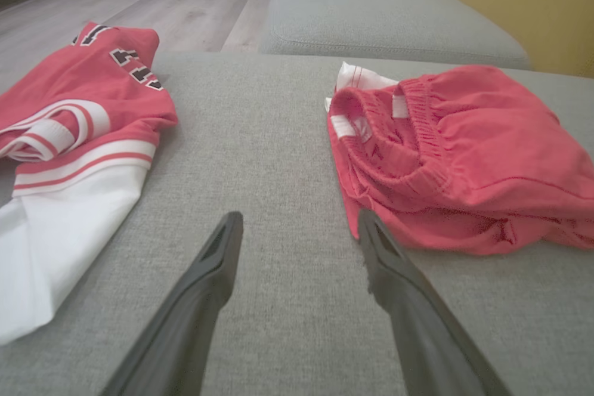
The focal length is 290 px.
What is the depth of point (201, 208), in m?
0.180
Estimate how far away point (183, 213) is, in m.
0.177
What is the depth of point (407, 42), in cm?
53.8
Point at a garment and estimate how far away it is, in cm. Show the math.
Pixel: (458, 158)
Opposite edges: (334, 157), (592, 162)
Size in the image = sqrt((592 - 334)^2 + (162 - 157)^2) = 258 px
Real size ≈ 15.2 cm
Depth = focal length * real size / size in the image = 290 * 15.2 / 258 = 17.1 cm
